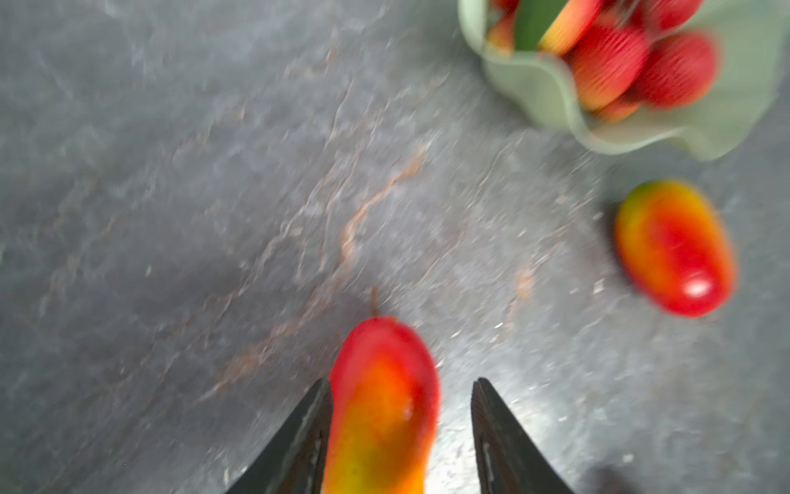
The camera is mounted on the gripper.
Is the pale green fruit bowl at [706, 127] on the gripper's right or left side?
right

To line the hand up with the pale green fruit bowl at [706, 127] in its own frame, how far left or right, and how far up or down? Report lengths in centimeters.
right 18.2, up 7.0

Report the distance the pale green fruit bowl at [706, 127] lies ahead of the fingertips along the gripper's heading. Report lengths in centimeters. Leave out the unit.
10.8

